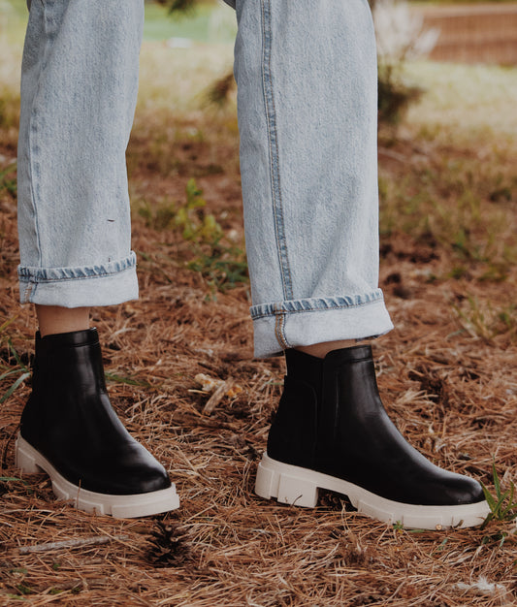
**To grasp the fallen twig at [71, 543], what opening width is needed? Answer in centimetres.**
0.8

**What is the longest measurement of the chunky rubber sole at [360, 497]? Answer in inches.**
10.6

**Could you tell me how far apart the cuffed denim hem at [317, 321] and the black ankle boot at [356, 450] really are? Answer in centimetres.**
16.4

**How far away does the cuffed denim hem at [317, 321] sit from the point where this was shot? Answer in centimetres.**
113.6

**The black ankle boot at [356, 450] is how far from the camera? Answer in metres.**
1.174

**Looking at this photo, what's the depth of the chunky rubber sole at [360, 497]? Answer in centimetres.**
118.3

